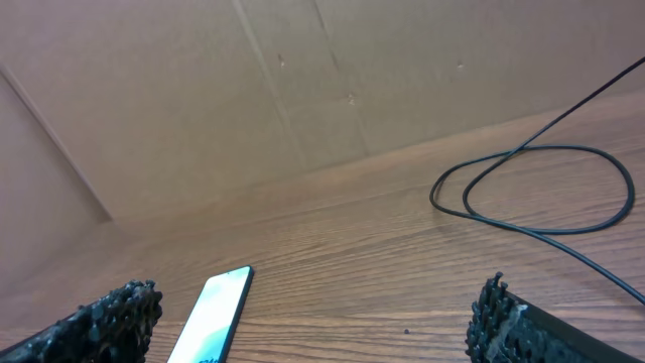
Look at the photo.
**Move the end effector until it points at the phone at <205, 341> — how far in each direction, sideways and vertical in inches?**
5.1 in left and 9.6 in down

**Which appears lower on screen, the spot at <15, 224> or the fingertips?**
the fingertips

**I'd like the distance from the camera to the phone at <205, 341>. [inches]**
14.3 in

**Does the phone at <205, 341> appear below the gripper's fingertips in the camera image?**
yes

